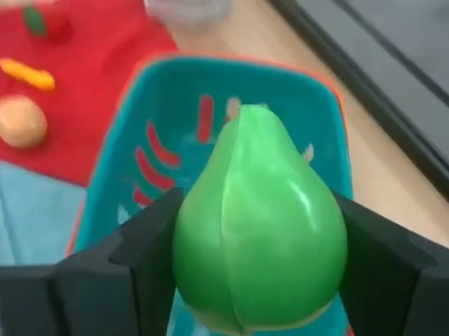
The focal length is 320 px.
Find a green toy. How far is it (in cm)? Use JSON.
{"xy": [259, 236], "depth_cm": 7.0}
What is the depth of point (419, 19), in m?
1.930
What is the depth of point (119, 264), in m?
0.061
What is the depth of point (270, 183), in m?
0.076
